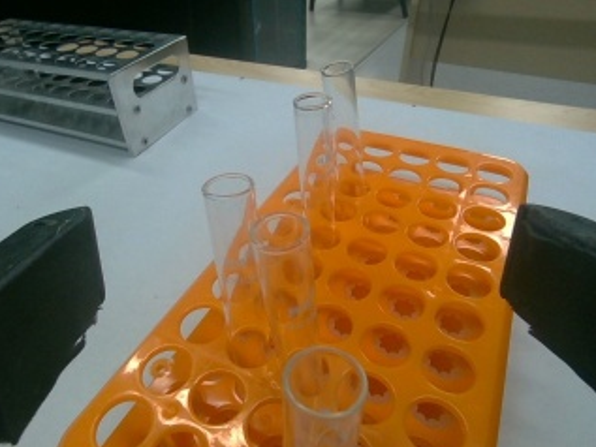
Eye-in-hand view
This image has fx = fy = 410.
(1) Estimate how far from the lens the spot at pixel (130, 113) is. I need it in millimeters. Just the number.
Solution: 331
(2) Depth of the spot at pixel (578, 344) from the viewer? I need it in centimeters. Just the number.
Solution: 7.3
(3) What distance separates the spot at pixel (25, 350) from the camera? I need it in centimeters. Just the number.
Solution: 6.1
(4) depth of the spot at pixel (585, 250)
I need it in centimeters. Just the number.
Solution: 7.0
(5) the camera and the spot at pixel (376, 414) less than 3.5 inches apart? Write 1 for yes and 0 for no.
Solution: 0
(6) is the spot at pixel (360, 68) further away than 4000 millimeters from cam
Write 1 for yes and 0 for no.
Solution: 0
